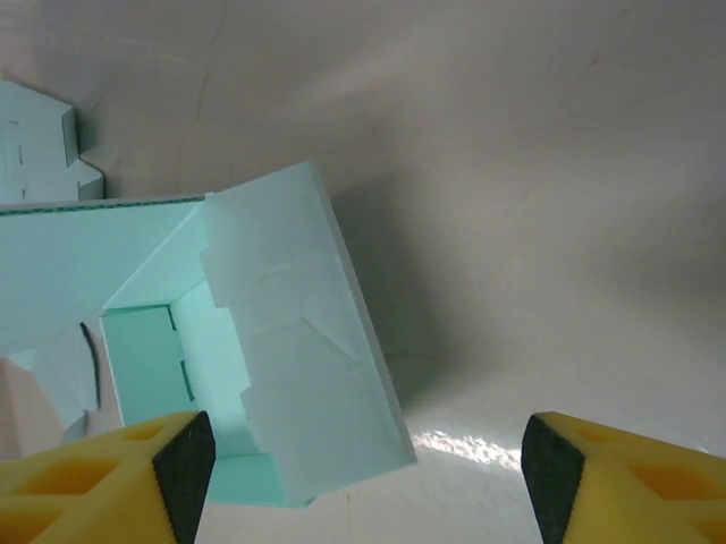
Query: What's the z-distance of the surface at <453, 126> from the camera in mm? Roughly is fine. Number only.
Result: 141
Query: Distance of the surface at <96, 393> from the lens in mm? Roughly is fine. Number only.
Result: 390
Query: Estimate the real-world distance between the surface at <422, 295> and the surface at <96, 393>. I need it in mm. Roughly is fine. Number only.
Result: 358
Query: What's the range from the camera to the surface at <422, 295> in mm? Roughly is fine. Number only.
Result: 159
